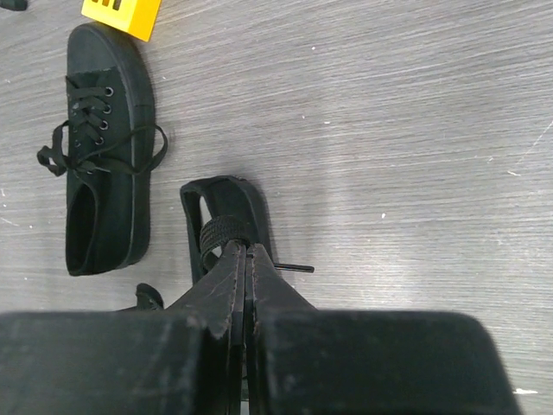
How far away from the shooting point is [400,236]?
31.2 centimetres

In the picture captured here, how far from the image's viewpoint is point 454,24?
285 millimetres

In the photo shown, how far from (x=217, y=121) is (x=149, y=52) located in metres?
0.109

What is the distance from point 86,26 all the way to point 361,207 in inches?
12.36

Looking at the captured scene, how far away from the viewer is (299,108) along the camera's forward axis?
0.330m

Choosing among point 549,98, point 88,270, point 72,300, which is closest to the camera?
point 549,98

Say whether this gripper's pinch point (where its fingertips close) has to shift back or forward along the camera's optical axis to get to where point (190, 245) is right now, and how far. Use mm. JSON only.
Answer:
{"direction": "forward", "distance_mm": 172}

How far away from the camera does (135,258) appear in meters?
0.385

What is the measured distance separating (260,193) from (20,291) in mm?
381

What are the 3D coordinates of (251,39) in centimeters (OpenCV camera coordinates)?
(-2.3, -15.3, 33.8)

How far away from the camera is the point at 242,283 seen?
0.098m

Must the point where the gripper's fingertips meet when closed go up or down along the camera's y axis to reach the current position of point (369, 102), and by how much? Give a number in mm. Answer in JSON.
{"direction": "up", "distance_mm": 103}

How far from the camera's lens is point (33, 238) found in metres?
0.464

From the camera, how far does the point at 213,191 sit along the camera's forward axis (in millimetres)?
299

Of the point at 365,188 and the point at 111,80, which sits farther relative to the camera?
the point at 111,80

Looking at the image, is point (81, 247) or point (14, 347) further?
point (81, 247)

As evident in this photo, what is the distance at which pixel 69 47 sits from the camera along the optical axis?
35.9cm

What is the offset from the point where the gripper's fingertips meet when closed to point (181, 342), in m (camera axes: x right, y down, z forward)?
(0.004, -0.005, -0.115)

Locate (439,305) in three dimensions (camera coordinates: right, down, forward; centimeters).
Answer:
(13.0, 7.9, 30.7)

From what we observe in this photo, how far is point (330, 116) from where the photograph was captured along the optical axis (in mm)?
321

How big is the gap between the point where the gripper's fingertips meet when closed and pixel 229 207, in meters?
0.160

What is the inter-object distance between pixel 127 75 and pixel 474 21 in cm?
29.7

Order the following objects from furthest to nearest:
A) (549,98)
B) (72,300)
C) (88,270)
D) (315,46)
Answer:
(72,300)
(88,270)
(315,46)
(549,98)

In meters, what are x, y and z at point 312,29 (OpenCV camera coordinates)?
(0.030, -0.151, 0.320)

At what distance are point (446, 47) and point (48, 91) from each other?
426 mm

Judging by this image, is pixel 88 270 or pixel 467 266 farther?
pixel 88 270

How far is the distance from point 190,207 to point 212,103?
11.6 centimetres
